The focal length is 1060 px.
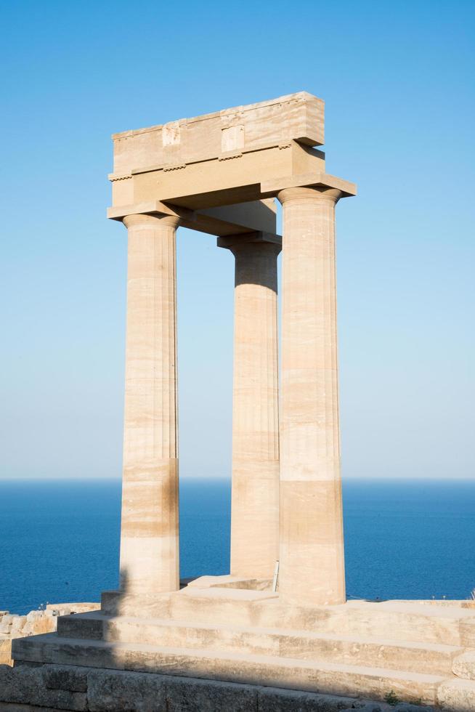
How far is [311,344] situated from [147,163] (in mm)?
8352

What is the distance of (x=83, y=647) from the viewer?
27656mm

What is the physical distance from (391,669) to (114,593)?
30.6 ft

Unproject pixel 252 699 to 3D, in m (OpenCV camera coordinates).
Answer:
(0.33, 7.63, 23.48)

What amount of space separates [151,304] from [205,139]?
5.00 meters

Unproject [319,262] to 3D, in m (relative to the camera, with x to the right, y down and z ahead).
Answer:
(2.15, -2.46, 27.83)

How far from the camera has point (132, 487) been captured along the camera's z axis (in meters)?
30.3

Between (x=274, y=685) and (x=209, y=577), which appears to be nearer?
(x=274, y=685)

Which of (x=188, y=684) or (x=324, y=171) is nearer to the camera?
(x=188, y=684)

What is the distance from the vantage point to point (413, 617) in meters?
24.8

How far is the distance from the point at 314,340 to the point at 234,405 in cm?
714

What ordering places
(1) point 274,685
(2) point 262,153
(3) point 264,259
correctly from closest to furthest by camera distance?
(1) point 274,685 < (2) point 262,153 < (3) point 264,259

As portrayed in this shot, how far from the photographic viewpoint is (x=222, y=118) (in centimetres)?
3006

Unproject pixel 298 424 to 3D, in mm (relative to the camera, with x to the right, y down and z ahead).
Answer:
(1593, 1782, 27406)

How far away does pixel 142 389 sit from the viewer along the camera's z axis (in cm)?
3061

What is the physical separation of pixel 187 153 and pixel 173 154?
0.57 metres

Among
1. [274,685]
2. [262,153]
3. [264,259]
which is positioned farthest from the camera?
[264,259]

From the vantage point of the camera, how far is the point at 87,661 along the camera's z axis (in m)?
27.5

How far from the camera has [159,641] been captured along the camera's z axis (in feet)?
89.8

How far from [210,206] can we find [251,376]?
18.4 ft

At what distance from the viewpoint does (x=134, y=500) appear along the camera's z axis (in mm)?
30312

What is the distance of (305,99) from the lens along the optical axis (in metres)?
28.2

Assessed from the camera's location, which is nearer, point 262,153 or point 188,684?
point 188,684
